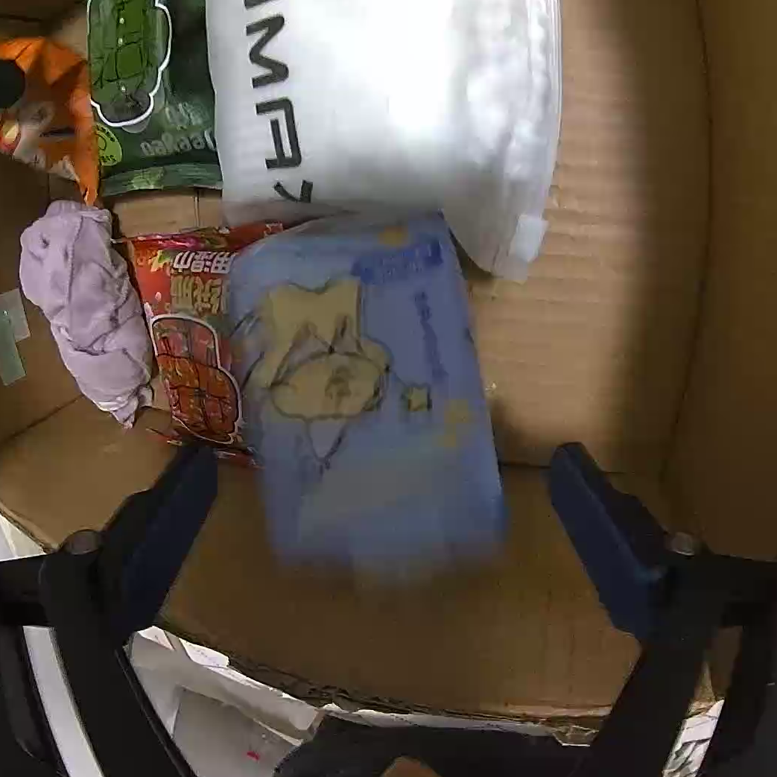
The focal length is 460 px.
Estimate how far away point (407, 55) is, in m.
0.08
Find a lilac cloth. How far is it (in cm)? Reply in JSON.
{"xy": [86, 300], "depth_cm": 15.4}
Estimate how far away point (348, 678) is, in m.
0.09
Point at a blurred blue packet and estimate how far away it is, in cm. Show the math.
Pixel: (376, 381)
Endpoints: (239, 422), (481, 379)
Span in the image = √((481 − 239)² + (422 − 379)²) = 246 px
Physical span ≈ 7.1 cm
Distance from the camera = focal length × physical span / span in the image = 460 × 7.1 / 246 = 13.3 cm
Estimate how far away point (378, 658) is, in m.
0.09
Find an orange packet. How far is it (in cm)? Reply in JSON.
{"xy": [49, 112], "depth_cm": 13.4}
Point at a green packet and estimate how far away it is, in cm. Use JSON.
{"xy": [138, 46], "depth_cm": 11.3}
